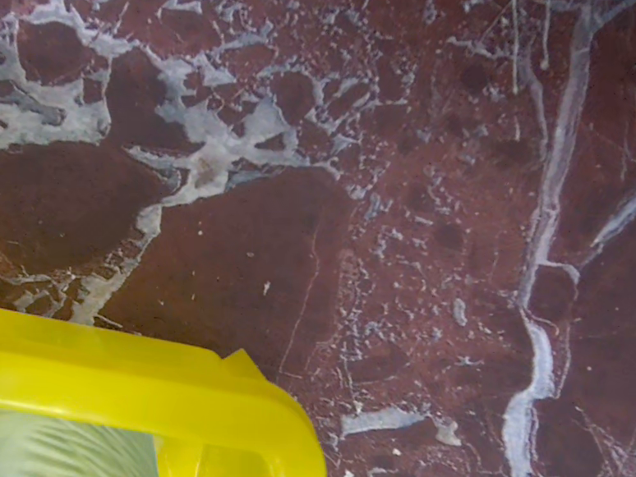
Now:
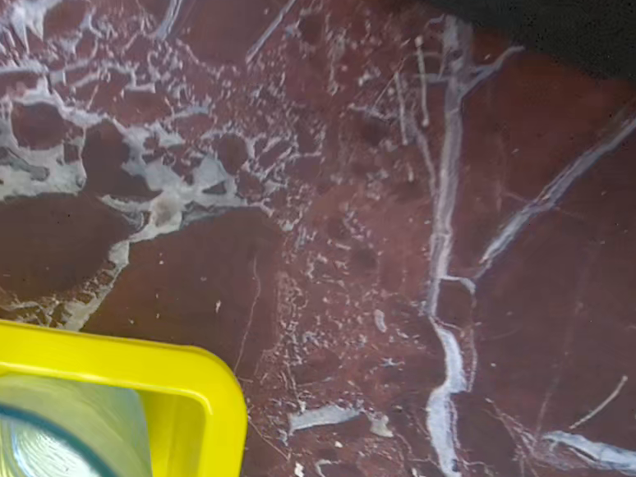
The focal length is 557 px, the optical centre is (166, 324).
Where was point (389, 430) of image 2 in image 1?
[457, 438]
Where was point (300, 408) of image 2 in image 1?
[355, 410]
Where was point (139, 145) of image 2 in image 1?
[178, 83]
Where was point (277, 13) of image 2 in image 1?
out of view
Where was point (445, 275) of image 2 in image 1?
[545, 260]
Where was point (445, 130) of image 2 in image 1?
[568, 76]
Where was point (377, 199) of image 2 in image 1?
[472, 163]
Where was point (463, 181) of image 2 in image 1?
[582, 143]
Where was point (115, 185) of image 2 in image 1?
[146, 133]
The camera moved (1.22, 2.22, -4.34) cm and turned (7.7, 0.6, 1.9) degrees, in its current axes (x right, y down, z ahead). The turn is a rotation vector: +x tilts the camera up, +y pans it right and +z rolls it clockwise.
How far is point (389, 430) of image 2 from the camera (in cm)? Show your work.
In image 1: (457, 438)
Lens distortion: small, but non-square pixels can throw off triangulation
Depth by eye ≈ 26.3 cm
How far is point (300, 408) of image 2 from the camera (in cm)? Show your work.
In image 1: (355, 410)
Lens distortion: small
Without the rotation = (355, 410) rotated by (-7.7, -0.6, -1.9) degrees = (358, 482)
Shift in y = 482 - 408 = 74 px
Pixels from centre = 482 - 324 = 158 px
Depth = (focal length × move down - pixels from centre × move ahead) / shift = (557 × 2.22 - 158 × (-4.34)) / 74 = (1236.54 - (-685.72)) / 74 = 1922.26 / 74 = 26.0 cm
